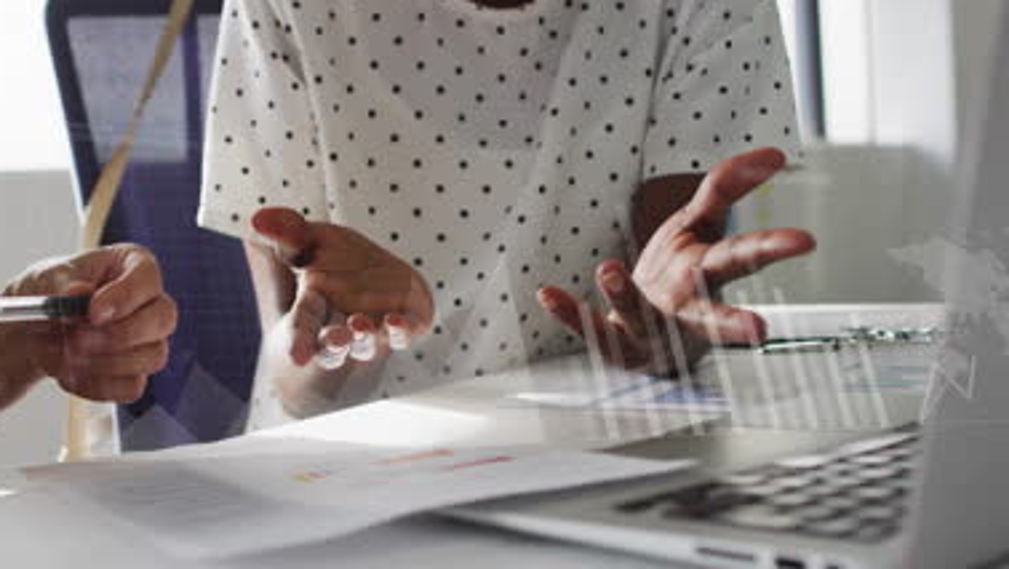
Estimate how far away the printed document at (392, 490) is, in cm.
43.4
